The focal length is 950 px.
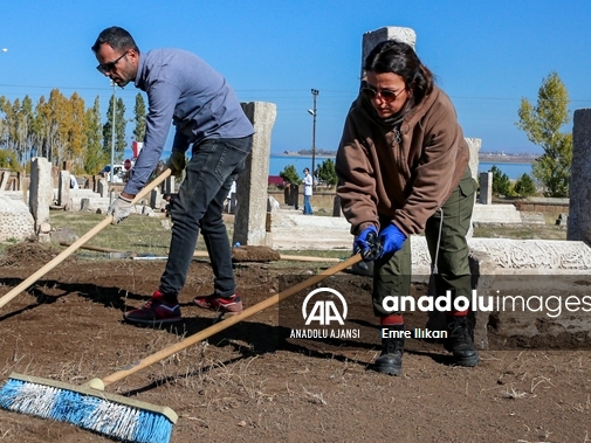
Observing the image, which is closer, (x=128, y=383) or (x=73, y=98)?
(x=128, y=383)

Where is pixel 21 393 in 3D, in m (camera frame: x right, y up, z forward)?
(-1.11, -0.70, 3.77)

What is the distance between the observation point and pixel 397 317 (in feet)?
15.2

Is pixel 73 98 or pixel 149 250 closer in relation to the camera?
pixel 149 250

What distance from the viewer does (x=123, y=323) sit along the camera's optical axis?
555cm

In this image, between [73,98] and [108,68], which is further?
[73,98]

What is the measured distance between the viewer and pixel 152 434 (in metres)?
3.51

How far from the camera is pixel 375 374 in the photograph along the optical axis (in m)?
4.56

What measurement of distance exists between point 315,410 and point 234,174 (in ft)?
6.79

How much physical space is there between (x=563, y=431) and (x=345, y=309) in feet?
7.69

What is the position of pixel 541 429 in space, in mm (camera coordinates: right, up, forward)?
(959, -819, 3898)

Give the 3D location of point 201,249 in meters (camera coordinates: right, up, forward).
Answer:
(-0.94, -0.28, 9.44)

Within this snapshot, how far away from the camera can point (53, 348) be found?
4827mm

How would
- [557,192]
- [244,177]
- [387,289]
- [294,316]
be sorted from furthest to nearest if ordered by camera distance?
1. [557,192]
2. [244,177]
3. [294,316]
4. [387,289]

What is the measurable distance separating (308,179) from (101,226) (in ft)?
67.3

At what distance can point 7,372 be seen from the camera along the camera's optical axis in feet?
14.1

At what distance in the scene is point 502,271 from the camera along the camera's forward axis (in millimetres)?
7301

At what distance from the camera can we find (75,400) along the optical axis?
371 centimetres

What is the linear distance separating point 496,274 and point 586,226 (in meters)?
1.32

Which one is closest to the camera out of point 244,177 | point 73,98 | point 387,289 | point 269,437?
point 269,437

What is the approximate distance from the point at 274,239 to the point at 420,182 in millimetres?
7695

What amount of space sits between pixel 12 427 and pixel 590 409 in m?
2.40

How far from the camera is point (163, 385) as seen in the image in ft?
13.9
